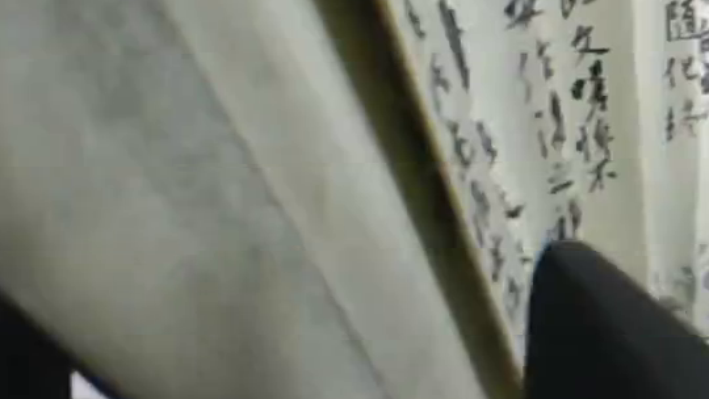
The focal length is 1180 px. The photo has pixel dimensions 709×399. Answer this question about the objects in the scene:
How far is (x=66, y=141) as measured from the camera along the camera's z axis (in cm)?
7.7

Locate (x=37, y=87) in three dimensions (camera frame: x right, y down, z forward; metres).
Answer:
(-0.020, -0.007, 0.074)

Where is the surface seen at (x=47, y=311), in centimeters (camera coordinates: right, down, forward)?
(-2.1, 0.8, 8.1)

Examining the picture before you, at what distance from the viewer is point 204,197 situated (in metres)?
0.090

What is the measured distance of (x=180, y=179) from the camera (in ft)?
0.287

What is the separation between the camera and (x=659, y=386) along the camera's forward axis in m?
0.092

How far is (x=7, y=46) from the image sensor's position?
71 millimetres

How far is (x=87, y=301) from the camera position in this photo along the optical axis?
0.083m

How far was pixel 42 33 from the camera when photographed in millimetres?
73

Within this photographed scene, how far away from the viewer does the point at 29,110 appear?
7.4 cm

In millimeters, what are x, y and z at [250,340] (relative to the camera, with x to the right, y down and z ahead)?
(-9, 12, 100)

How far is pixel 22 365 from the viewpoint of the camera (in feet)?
0.319
